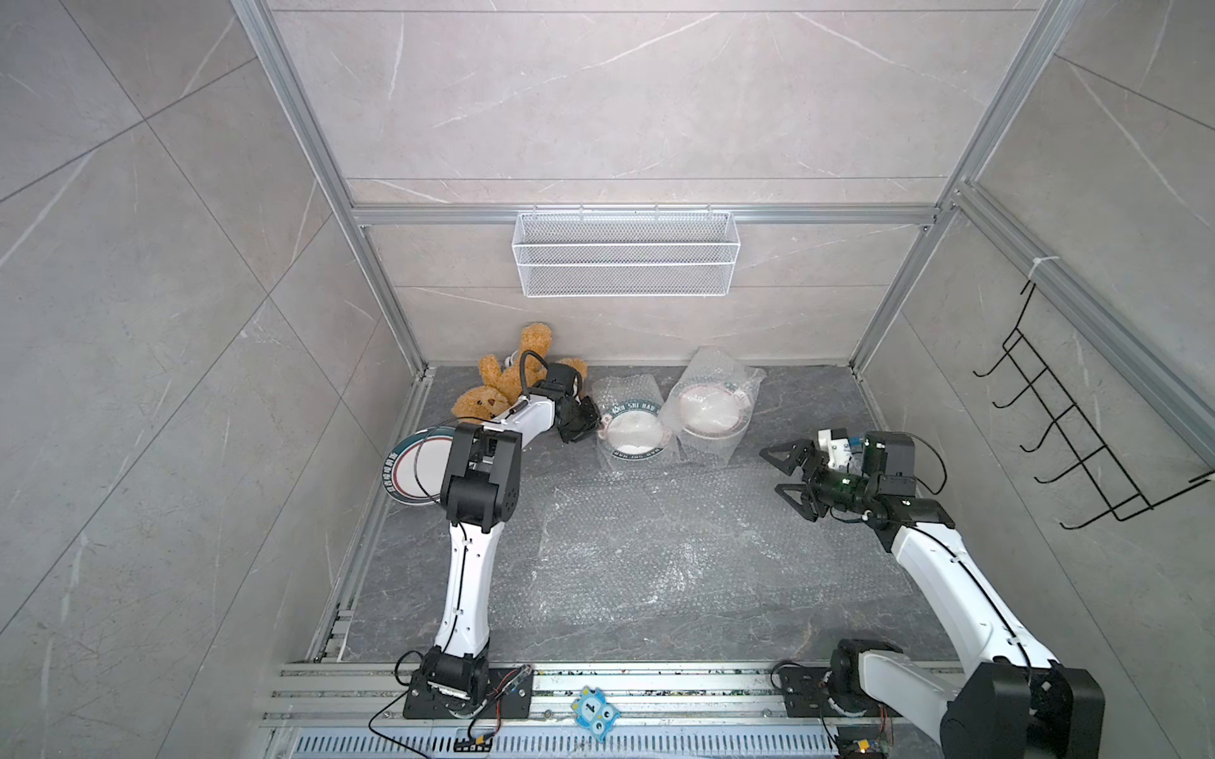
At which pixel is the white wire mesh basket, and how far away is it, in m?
(557, 260), 1.018 m
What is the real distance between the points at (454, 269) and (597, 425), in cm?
48.2
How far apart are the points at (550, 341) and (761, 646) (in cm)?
76.9
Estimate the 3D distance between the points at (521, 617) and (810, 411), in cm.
80.7
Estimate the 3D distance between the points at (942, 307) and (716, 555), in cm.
70.7
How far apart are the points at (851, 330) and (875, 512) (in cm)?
73.1
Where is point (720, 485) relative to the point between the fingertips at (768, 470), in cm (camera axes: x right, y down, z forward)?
-4.6, 5.8, 17.4
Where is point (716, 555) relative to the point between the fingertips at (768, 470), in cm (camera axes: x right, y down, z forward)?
-7.6, 17.6, 8.1
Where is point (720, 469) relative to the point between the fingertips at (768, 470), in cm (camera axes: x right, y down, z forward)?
-4.0, 2.8, 20.5
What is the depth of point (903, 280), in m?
1.05
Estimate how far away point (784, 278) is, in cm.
106.9
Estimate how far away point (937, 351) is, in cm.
99.5
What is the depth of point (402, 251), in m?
1.01
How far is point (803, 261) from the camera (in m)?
1.04
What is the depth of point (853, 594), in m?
0.85
